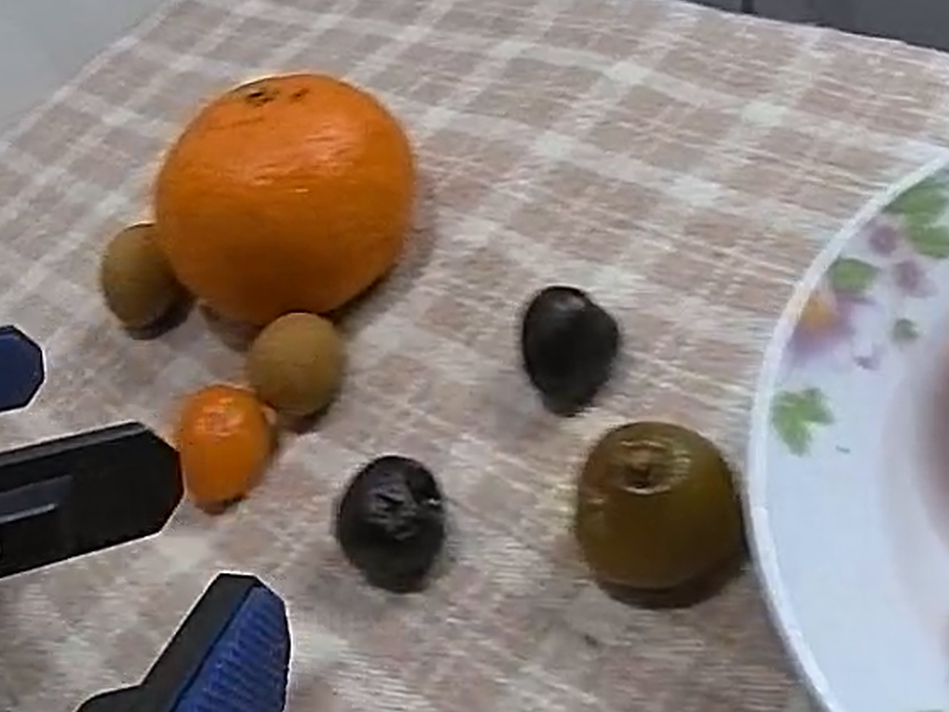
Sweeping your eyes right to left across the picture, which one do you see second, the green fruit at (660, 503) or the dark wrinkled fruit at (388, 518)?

the dark wrinkled fruit

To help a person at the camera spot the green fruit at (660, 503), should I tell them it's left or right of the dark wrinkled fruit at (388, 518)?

right

